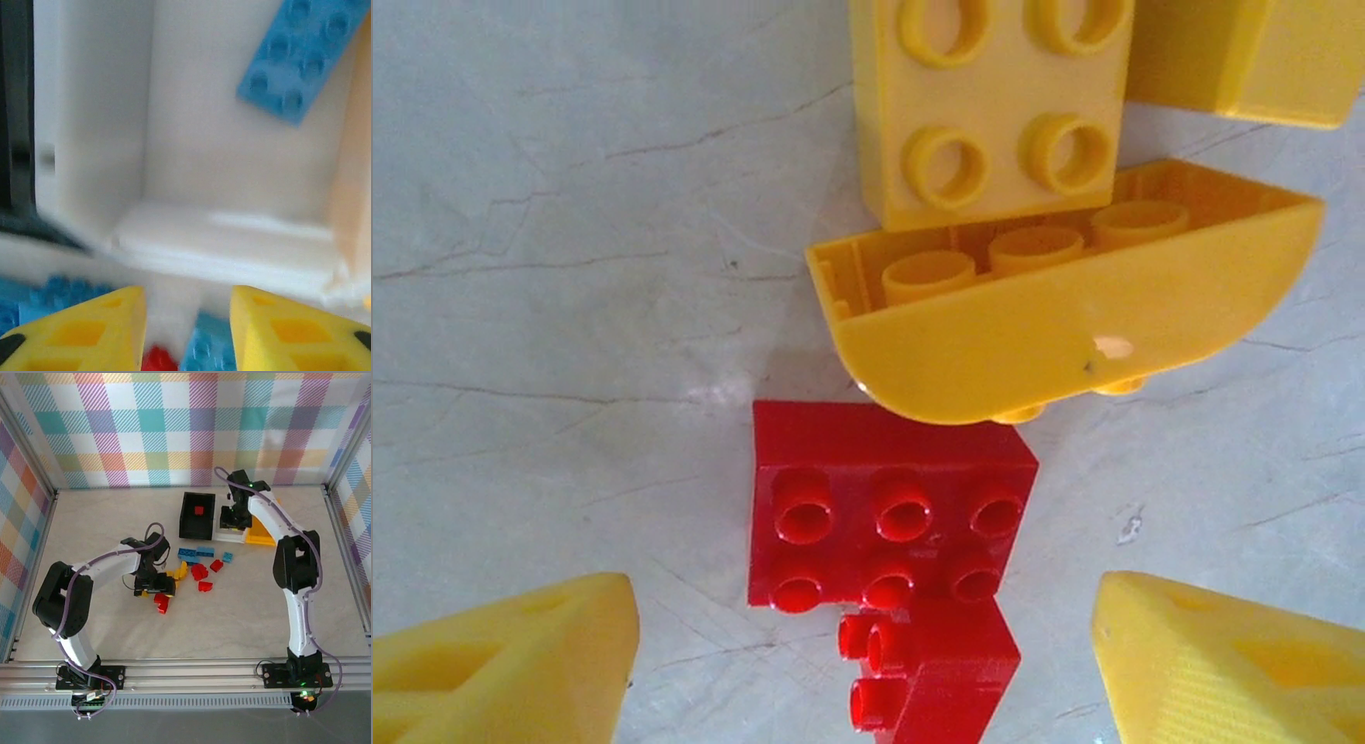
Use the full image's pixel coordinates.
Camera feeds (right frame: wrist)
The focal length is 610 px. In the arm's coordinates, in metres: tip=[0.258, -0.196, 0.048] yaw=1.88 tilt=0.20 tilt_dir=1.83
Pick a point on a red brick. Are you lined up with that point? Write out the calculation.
Red brick: pixel (894, 518)
Where the gripper would land: (850, 551)
Offset right in the picture ≈ 0.008 m
Offset up in the picture ≈ 0.007 m
Picture right, in the arm's axes = (cos(yaw), sin(yaw)) = (cos(1.88), sin(1.88)) = (-0.304, 0.953)
Picture up, in the arm's axes = (-sin(yaw), cos(yaw)) = (-0.953, -0.304)
Move = offset right × picture right + offset up × picture up = 0.008 × (-0.304, 0.953) + 0.007 × (-0.953, -0.304) = (-0.009, 0.005) m
Target = tip + move = (0.258, -0.196) + (-0.009, 0.005) = (0.249, -0.191) m
Length of the move = √((-0.009)² + 0.005²) = 0.010 m
Lined up (within 0.02 m)? 0.010 < 0.02, so yes
